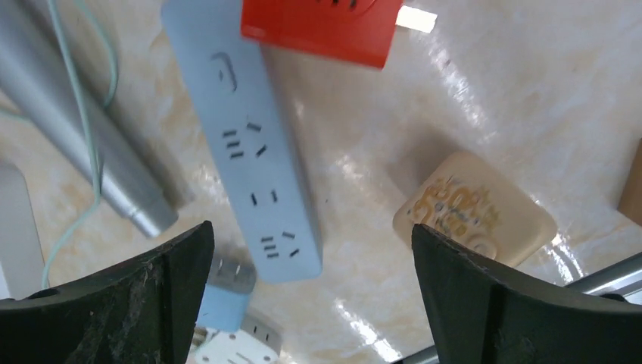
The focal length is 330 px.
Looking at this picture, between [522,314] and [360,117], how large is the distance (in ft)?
0.478

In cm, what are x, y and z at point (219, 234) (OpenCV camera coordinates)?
(-7.4, 3.7, 24.0)

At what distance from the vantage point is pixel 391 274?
246mm

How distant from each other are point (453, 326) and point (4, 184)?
0.919 ft

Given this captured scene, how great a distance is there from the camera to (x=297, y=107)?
19.6 cm

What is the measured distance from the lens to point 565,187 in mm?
208

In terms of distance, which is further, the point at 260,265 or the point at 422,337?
the point at 422,337

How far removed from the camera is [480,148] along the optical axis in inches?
7.89

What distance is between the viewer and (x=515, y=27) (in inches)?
6.75

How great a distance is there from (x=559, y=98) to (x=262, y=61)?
167 mm

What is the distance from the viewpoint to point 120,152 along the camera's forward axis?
0.628 ft

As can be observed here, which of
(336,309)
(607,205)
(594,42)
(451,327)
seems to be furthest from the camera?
(336,309)

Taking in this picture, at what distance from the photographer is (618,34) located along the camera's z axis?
6.68 inches

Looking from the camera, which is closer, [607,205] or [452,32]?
[452,32]

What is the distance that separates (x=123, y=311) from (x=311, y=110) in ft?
0.480

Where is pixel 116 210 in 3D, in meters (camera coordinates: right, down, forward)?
(-0.128, 0.016, 0.203)

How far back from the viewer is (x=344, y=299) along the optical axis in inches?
10.23

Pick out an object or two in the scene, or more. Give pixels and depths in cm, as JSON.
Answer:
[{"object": "blue strip", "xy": [243, 152], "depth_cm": 18.0}]
